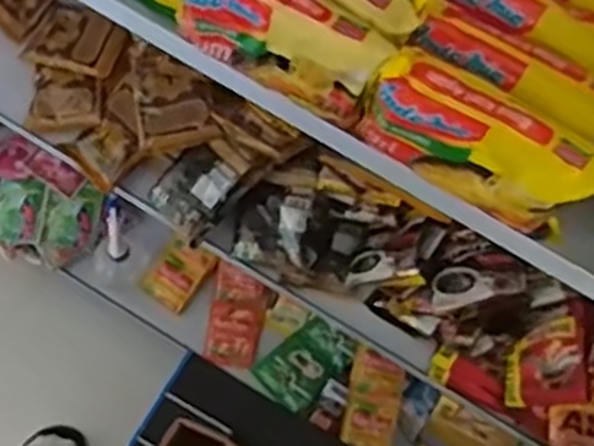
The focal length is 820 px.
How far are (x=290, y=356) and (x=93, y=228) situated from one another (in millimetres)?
357

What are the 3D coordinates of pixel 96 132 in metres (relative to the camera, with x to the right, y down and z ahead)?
(-0.223, -0.101, 0.896)

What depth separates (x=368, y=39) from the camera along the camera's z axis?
1.412 ft

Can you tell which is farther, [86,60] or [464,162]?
[86,60]

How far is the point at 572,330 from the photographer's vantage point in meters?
0.82

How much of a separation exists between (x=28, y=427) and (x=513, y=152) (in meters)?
1.05

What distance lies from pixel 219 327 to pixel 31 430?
1.137 feet

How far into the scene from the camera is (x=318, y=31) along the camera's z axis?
17.34 inches

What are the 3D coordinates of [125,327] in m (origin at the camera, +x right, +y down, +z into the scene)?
(-0.278, 0.170, 1.304)

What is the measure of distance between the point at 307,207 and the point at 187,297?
0.43m

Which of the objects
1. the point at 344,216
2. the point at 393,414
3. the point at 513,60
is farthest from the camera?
the point at 393,414

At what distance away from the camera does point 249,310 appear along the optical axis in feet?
4.08

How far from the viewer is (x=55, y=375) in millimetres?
1297

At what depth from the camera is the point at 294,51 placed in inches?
18.16

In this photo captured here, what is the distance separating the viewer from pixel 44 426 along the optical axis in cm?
125.8

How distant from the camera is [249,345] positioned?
1234mm

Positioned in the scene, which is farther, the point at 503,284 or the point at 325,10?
the point at 503,284

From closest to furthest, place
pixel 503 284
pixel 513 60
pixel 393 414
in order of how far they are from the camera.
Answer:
pixel 513 60 < pixel 503 284 < pixel 393 414

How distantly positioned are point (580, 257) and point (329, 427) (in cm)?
77.3

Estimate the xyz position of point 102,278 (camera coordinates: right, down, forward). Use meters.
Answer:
(-0.295, 0.084, 1.215)

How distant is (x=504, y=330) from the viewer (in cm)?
84.5

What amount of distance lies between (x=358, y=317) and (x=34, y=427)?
2.133 ft

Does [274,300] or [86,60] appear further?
[274,300]
